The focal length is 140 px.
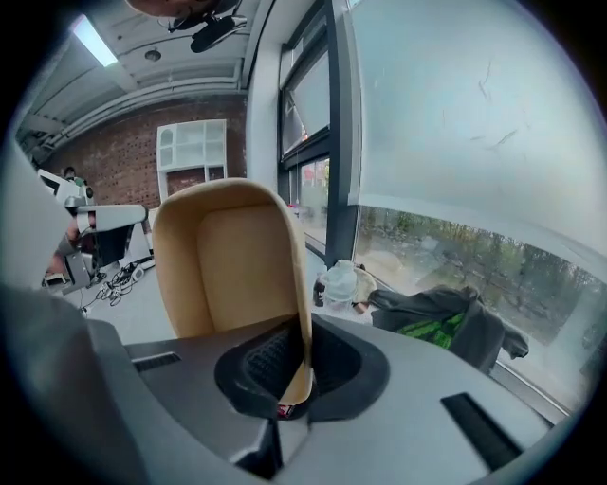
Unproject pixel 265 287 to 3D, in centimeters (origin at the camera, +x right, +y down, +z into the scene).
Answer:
(-4.0, 4.1, 12.6)

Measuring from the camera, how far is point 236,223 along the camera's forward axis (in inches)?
4.78

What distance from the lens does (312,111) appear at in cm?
92.5

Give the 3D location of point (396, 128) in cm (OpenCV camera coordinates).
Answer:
(32.2, -42.2, 38.3)

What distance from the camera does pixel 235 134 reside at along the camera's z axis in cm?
182.2

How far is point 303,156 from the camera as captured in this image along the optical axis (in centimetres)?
91.8

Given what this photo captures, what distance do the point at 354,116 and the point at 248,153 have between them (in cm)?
114.6

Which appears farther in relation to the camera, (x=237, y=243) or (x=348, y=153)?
(x=348, y=153)

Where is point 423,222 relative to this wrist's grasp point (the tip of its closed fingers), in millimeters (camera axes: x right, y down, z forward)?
(383, -124, 282)

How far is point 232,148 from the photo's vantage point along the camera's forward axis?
188.6 cm

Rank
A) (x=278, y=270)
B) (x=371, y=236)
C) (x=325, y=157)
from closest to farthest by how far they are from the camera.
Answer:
(x=278, y=270), (x=371, y=236), (x=325, y=157)

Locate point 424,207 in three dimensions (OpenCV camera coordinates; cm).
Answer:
(37.3, -11.6, 37.7)

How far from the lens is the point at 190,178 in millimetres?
1679

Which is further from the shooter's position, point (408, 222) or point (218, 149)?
point (218, 149)

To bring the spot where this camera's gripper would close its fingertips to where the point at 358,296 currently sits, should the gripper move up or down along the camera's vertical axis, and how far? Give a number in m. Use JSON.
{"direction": "down", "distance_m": 0.139}

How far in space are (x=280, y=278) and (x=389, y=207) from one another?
532mm

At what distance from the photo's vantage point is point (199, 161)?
5.368ft

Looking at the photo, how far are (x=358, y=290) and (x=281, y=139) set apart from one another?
4.794 ft

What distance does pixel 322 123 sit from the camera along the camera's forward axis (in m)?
0.86

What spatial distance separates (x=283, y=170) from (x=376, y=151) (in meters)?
1.08

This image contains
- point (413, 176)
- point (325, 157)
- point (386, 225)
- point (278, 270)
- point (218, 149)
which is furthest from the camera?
point (218, 149)

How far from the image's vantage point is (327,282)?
471 millimetres

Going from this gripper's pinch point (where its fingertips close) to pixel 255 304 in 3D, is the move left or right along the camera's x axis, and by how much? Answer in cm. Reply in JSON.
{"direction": "left", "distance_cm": 4.5}

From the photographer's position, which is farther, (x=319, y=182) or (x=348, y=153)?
(x=319, y=182)

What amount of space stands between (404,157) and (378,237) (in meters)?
0.33

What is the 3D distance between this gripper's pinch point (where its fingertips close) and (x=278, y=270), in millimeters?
39

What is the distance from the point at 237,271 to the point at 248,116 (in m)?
1.70
